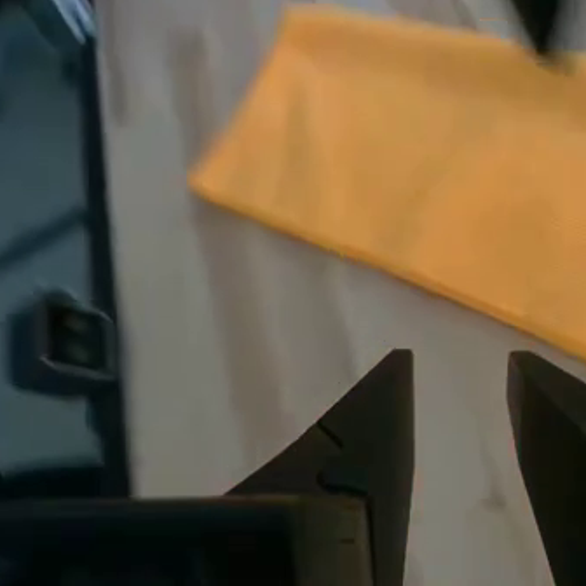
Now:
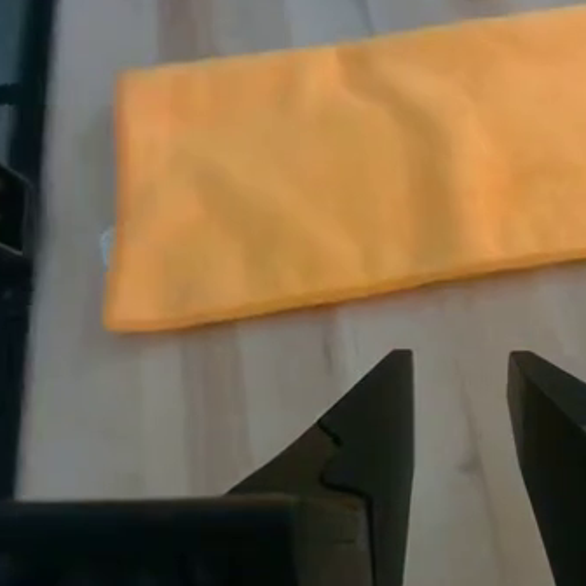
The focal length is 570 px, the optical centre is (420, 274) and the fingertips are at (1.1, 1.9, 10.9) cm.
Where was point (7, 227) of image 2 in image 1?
[95, 361]
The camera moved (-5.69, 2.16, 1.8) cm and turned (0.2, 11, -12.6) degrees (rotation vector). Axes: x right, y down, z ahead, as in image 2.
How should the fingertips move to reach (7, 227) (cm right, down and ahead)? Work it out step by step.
In image 1: (95, 361)
Lens distortion: small
Corrected for the turn = (95, 361) rotated by (-0.2, -11, 12.6) degrees = (-84, 279)
Shift in x = -84 - 7 = -91 px
Pixels from centre = -84 - 420 = -504 px
Depth = (focal length * move right - pixels from centre * move ahead) / shift = (570 * (-5.69) - (-504) * 1.8) / (-91) = (-3243.3 - (-907.2)) / (-91) = -2336.1 / (-91) = 25.7 cm
Right of the camera: about -18.9 cm
Down from the camera: about -2.1 cm
From the fingertips = (right, down, depth) - fingertips = (-18.9, -2.1, 25.7) - (1.1, 1.9, 10.9) = (-20.0, -4.0, 14.8) cm
Between the fingers? no
